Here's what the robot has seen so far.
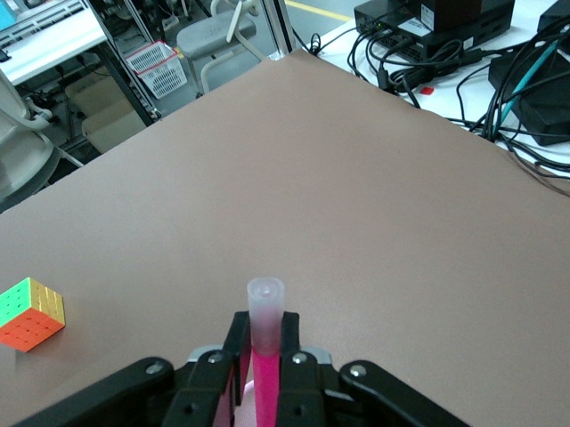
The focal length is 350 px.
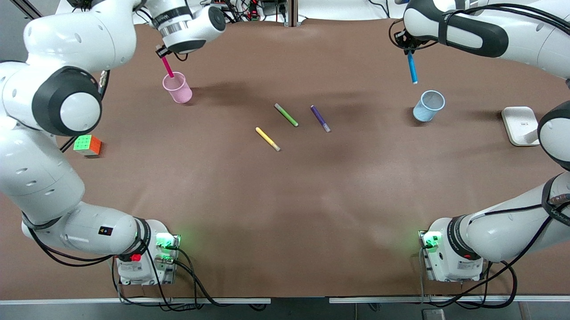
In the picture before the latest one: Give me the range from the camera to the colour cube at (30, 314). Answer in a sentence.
The depth of the colour cube at (30, 314) is 43.5 cm.
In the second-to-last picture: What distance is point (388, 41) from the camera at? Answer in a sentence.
From where the picture was taken, point (388, 41) is about 67.8 cm away.
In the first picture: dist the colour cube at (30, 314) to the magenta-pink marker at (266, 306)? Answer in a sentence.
The estimated distance from the magenta-pink marker at (266, 306) to the colour cube at (30, 314) is 43.9 cm.
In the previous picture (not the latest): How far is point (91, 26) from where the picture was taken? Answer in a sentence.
Point (91, 26) appears at a camera distance of 168.2 cm.
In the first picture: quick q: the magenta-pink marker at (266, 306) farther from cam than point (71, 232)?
No.
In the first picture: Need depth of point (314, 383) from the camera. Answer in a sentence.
The distance from the camera to point (314, 383) is 10.3 cm.
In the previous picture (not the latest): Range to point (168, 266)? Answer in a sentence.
Point (168, 266) has a depth from the camera of 48.9 cm.
